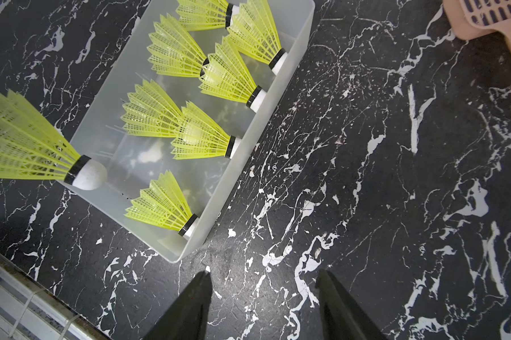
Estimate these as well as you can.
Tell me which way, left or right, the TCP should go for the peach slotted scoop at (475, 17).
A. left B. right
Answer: B. right
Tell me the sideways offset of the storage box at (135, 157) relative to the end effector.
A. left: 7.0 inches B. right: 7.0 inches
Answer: A. left: 7.0 inches
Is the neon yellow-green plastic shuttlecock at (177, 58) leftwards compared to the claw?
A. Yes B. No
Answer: A. Yes
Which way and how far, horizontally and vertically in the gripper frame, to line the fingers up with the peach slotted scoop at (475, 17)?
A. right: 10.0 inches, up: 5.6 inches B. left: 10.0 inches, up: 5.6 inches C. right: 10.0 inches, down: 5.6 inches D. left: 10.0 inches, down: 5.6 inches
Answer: A. right: 10.0 inches, up: 5.6 inches
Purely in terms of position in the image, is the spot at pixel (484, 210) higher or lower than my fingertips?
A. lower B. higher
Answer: B. higher
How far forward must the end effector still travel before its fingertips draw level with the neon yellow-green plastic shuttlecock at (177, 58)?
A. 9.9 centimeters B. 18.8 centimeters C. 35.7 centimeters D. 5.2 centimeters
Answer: B. 18.8 centimeters
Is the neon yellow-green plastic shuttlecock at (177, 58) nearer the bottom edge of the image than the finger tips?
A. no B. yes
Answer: A. no
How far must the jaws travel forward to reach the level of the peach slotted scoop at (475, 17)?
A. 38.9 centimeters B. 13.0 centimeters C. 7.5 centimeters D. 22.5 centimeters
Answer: D. 22.5 centimeters
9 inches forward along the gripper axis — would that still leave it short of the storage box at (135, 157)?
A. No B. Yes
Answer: A. No
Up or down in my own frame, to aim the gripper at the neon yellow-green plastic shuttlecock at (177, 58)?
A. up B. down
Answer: A. up
